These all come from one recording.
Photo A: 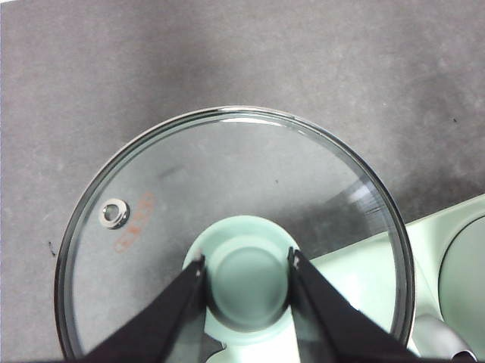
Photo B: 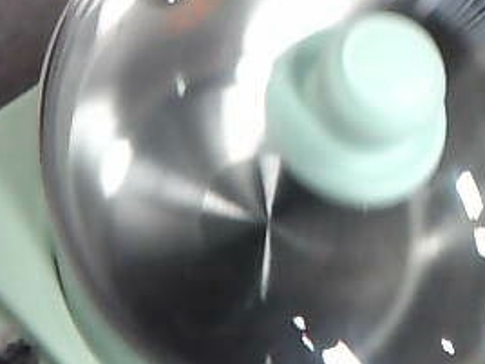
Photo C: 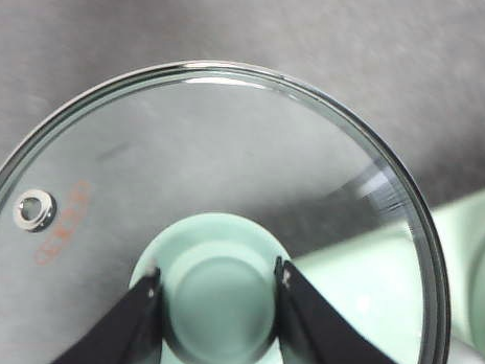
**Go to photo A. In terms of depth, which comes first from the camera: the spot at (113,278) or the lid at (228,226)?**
The lid at (228,226), by the look of it.

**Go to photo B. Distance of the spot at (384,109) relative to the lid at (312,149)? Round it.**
About 2 centimeters apart.

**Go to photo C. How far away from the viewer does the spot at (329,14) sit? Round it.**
Its depth is about 39 centimeters.

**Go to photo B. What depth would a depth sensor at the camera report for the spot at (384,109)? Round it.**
That's 19 centimeters.

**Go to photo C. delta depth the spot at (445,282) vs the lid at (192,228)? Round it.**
Approximately 5 centimeters.

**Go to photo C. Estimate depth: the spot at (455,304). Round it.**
Maybe 31 centimeters.

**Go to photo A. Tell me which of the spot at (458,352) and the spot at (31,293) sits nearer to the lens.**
It looks like the spot at (458,352) is nearer.

